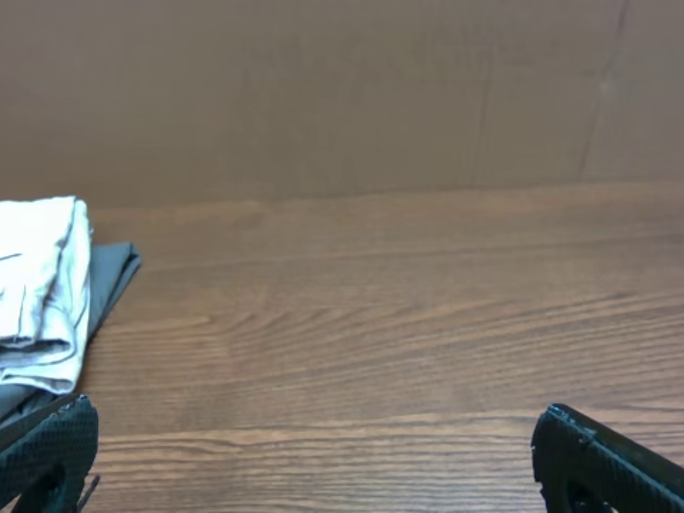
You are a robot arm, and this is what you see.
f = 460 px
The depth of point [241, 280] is 44.0 cm.
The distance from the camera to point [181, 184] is 58.7 cm.
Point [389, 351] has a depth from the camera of 35.3 cm.
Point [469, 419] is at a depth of 29.7 cm.
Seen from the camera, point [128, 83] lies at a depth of 51.6 cm.
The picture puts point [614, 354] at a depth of 34.7 cm.
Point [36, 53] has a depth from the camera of 49.0 cm.
